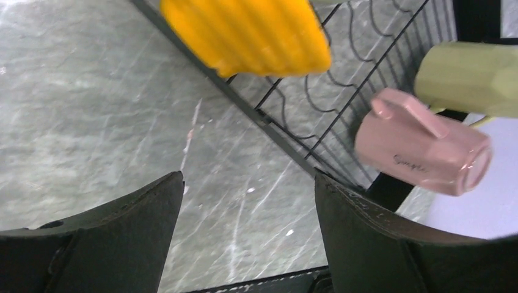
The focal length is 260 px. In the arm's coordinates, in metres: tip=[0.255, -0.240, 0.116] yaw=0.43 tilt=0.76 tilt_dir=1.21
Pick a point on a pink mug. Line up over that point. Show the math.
Pink mug: pixel (434, 152)
Where the gripper would land: (184, 130)
Error right in the picture ≈ 0.203 m
Error up in the picture ≈ -0.024 m
Picture right, in the arm's axes = (cos(yaw), sin(yaw)) = (cos(0.43), sin(0.43)) = (0.909, 0.417)
Picture up, in the arm's axes = (-sin(yaw), cos(yaw)) = (-0.417, 0.909)
Move = error right × picture right + error up × picture up = 0.203 × (0.909, 0.417) + (-0.024) × (-0.417, 0.909) = (0.195, 0.063) m
Target = tip + move = (0.255, -0.240) + (0.195, 0.063) = (0.450, -0.177) m
Length of the move = √(0.195² + 0.063²) = 0.205 m
Lined up before the move (within 0.02 m)? 0.205 ≥ 0.02, so no
